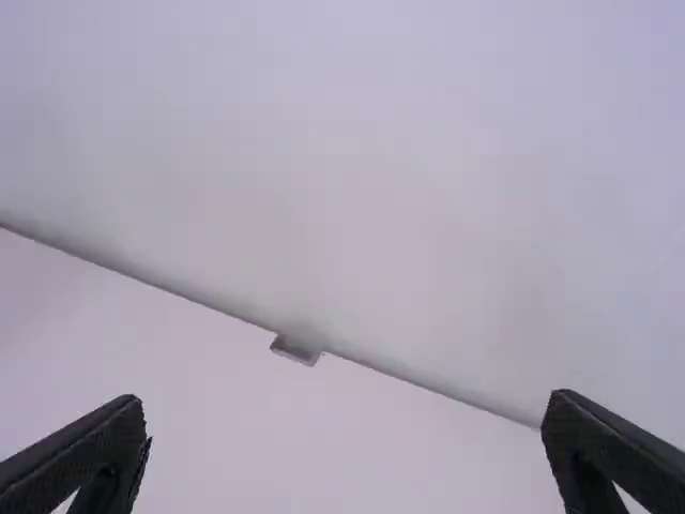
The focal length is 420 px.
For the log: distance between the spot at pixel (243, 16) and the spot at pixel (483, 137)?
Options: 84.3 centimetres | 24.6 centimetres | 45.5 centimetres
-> 24.6 centimetres
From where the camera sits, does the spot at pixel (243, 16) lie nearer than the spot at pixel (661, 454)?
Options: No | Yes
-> No
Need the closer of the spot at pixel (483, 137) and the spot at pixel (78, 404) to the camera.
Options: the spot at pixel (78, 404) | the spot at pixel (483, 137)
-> the spot at pixel (483, 137)
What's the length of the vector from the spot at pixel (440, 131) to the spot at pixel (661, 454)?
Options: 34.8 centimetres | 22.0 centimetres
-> 34.8 centimetres
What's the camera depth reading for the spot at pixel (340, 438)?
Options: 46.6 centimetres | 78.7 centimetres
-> 46.6 centimetres
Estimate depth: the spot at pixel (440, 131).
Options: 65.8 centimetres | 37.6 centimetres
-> 37.6 centimetres
